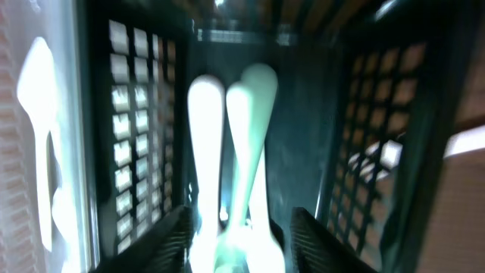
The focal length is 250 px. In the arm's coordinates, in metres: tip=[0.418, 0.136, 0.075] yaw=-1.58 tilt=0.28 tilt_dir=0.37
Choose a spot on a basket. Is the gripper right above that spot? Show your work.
Basket: at (144, 114)
Going straight down, the gripper lands at: (252, 166)
Error right in the image ≈ -0.051 m
Error up in the image ≈ 0.040 m
Image right, in the arm's axes = (cos(yaw), sin(yaw)) = (cos(-1.58), sin(-1.58)) = (-0.009, -1.000)
Image up, in the arm's axes = (-sin(yaw), cos(yaw)) = (1.000, -0.009)
Move = error right * image right + error up * image up = -0.051 * (-0.009, -1.000) + 0.040 * (1.000, -0.009) = (0.040, 0.051) m
Target = tip + move = (0.418, 0.136) + (0.040, 0.051) = (0.458, 0.187) m
Length of the move = sqrt(0.040^2 + 0.051^2) = 0.065 m
Lined up (within 0.02 m)? 0.065 >= 0.02, so no
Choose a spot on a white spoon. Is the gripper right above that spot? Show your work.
White spoon: at (38, 114)
Going straight down, the gripper lands at: (252, 166)
Error right in the image ≈ -0.162 m
Error up in the image ≈ 0.034 m
Image right, in the arm's axes = (cos(yaw), sin(yaw)) = (cos(-1.58), sin(-1.58)) = (-0.009, -1.000)
Image up, in the arm's axes = (-sin(yaw), cos(yaw)) = (1.000, -0.009)
Move = error right * image right + error up * image up = -0.162 * (-0.009, -1.000) + 0.034 * (1.000, -0.009) = (0.035, 0.162) m
Target = tip + move = (0.418, 0.136) + (0.035, 0.162) = (0.453, 0.298) m
Length of the move = sqrt(0.035^2 + 0.162^2) = 0.166 m
Lined up (within 0.02 m)? 0.166 >= 0.02, so no
